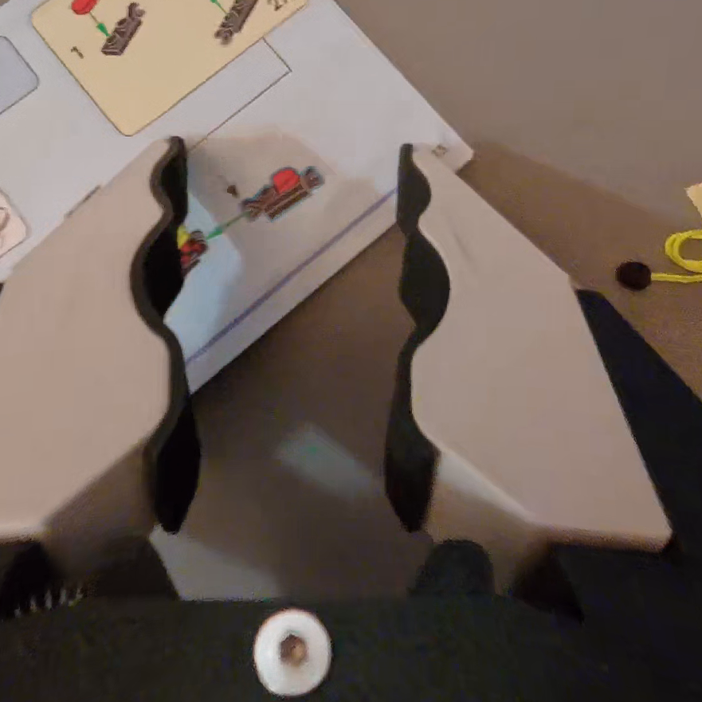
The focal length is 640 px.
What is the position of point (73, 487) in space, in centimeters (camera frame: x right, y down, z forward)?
(-2.9, 1.3, 6.8)

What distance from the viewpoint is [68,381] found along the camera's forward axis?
0.078 meters

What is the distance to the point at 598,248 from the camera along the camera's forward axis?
15.5cm

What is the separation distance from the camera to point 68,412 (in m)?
0.075

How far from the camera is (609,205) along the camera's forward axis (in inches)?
6.11

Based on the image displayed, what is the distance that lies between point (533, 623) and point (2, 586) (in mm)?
46

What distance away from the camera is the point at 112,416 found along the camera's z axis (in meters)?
0.075

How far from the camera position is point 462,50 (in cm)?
15.1

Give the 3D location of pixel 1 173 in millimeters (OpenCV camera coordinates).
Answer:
(-83, -42, 140)

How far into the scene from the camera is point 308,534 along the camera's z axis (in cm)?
15.2

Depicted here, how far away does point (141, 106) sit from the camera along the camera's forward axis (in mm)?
141
